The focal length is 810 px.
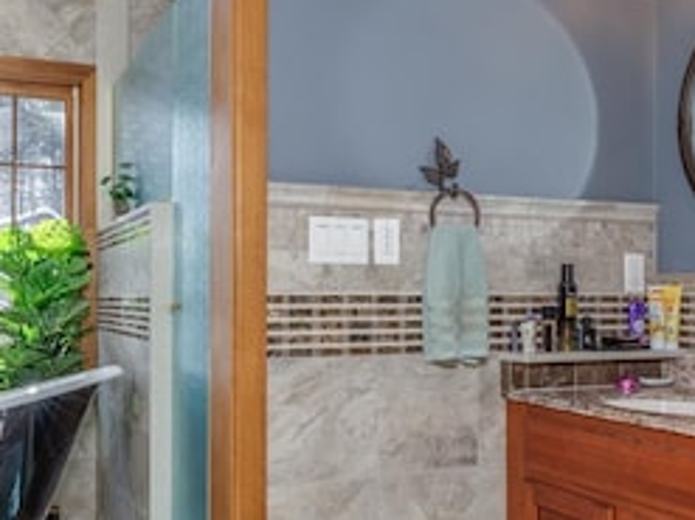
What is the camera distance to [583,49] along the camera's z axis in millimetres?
2663

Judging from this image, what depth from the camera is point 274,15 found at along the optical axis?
219 cm

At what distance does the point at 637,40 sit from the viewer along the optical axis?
276 cm

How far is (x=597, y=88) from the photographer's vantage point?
8.82 feet

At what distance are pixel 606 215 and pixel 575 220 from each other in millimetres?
126

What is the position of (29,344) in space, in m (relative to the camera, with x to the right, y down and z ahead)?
(-1.50, 0.40, 3.74)

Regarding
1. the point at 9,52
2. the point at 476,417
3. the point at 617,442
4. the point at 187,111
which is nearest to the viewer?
the point at 617,442

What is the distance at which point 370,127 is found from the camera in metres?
2.32

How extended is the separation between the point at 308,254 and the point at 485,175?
0.63 meters

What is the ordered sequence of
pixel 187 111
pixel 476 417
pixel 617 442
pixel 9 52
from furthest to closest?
1. pixel 9 52
2. pixel 187 111
3. pixel 476 417
4. pixel 617 442

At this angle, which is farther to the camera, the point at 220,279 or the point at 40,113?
the point at 40,113

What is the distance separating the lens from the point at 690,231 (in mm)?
2642

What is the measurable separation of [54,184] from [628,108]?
2.78 m

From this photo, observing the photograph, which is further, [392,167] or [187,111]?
[187,111]

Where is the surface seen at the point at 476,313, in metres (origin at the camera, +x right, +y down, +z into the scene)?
(0.36, 0.16, 2.31)

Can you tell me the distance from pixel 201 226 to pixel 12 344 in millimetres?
1730

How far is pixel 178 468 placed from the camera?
2.85m

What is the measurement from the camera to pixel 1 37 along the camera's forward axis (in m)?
3.89

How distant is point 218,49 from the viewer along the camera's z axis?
2223mm

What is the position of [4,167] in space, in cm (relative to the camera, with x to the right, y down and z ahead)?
(-172, -46, 402)

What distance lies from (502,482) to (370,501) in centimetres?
43

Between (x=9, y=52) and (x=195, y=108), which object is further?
(x=9, y=52)

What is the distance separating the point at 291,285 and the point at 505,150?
815 mm
